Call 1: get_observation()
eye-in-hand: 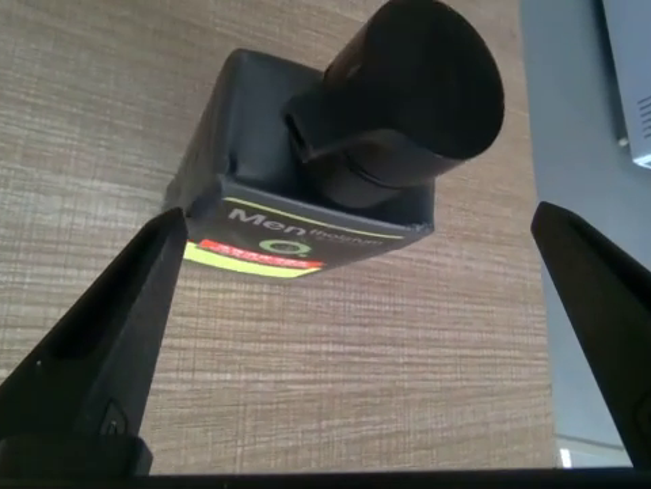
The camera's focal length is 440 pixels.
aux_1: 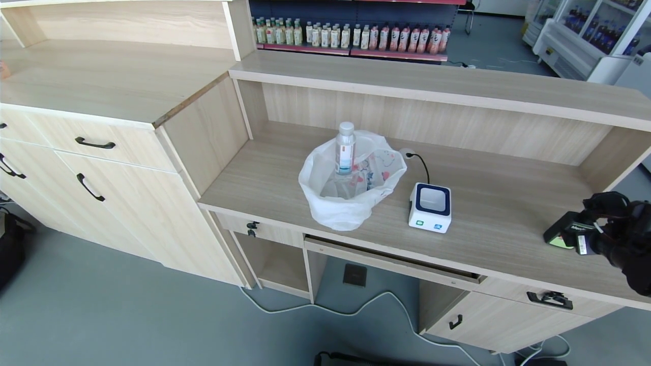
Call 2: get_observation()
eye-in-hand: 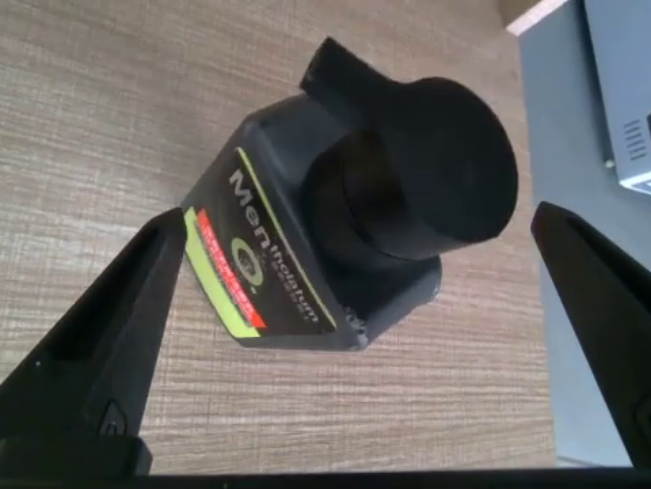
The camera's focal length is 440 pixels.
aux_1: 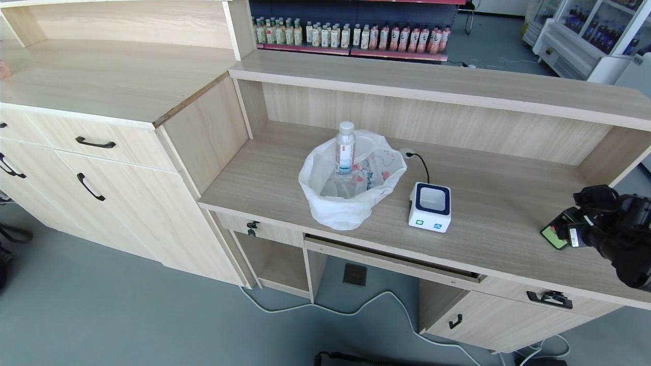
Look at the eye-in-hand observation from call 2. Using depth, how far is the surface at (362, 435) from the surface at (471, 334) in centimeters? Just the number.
9
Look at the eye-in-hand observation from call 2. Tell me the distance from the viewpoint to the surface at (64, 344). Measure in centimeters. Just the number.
8
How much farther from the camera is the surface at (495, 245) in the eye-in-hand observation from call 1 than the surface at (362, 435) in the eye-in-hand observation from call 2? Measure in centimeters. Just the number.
7
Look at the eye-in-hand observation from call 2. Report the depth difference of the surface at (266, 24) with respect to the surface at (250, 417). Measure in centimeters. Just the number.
5
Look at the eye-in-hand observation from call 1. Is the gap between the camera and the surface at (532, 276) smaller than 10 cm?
no
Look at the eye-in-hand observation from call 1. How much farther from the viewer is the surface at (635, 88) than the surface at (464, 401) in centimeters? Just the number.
128
